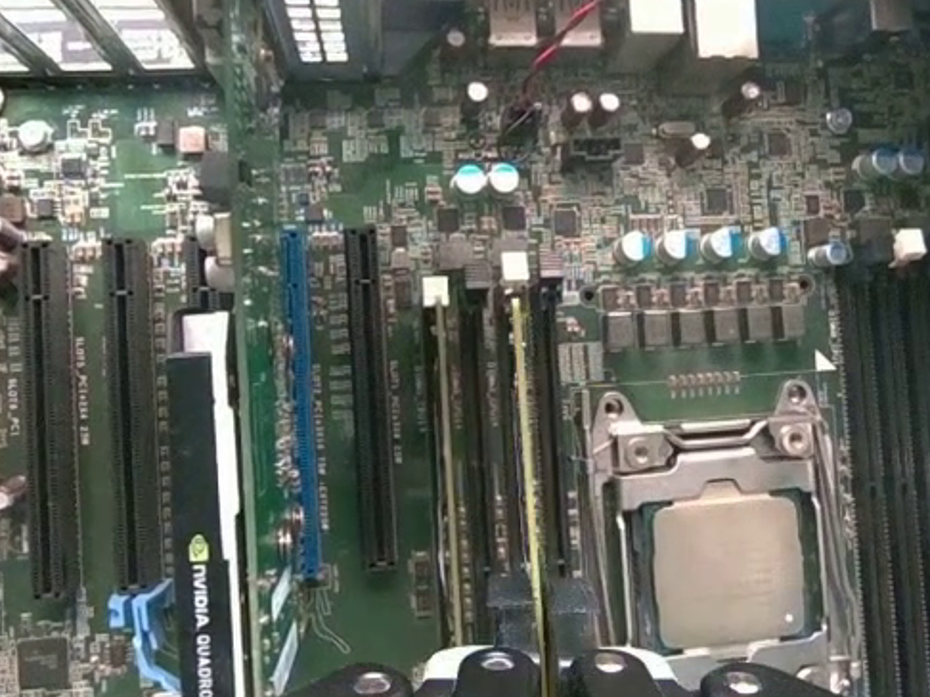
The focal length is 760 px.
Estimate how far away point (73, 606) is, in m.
0.194
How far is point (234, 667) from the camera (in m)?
0.133
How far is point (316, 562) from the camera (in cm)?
19.7
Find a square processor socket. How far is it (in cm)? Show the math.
Location: (718, 540)
Opposite edges: (722, 485), (732, 641)
Size in pixels = sqrt((732 - 722)^2 + (641 - 485)^2) = 156 px
Physical size ≈ 4.3 cm
Depth = focal length * physical size / size in pixels = 760 * 4.3 / 156 = 20.9 cm
